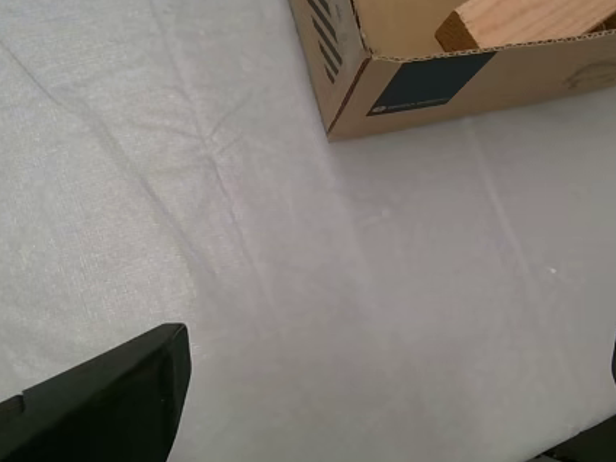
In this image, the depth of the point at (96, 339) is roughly 32.2cm.
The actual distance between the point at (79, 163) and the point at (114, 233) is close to 4.5cm.
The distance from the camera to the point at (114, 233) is 33.5cm.
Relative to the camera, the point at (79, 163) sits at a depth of 33.9cm.
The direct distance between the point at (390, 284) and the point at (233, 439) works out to 13.1cm.
